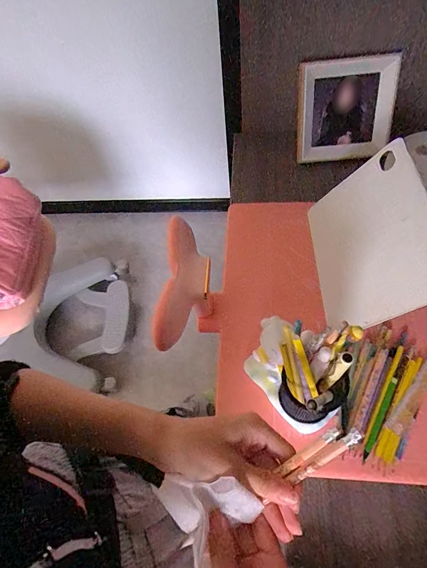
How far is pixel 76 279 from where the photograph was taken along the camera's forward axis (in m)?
1.387

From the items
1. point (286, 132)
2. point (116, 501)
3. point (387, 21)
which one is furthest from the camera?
point (286, 132)

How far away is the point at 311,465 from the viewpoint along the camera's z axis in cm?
24.6

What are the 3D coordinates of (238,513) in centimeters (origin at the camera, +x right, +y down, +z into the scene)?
(1.9, 17.1, 25.2)

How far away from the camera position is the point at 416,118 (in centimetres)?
67.7

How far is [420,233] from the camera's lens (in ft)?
1.453

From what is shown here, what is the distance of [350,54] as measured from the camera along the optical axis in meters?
0.622

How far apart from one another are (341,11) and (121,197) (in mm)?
1325

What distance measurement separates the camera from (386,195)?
507mm

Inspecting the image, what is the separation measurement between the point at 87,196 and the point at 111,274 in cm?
56.4

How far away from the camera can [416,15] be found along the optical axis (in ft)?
1.895

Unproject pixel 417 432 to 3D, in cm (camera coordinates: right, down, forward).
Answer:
(26.3, 19.2, 43.5)

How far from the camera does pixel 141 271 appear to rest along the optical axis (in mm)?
1479

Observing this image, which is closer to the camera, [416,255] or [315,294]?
[416,255]

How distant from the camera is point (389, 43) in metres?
0.609

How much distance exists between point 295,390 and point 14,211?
0.843 metres

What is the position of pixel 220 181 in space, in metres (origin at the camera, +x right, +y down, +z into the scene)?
(0.037, -0.509, 1.671)

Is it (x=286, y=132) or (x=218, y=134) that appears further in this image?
(x=218, y=134)

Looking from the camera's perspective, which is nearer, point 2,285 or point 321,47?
point 321,47

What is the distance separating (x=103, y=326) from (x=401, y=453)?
1.158 meters

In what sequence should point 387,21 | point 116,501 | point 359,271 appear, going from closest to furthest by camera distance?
1. point 116,501
2. point 359,271
3. point 387,21

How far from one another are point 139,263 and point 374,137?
1039 millimetres

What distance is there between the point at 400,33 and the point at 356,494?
74.5 cm
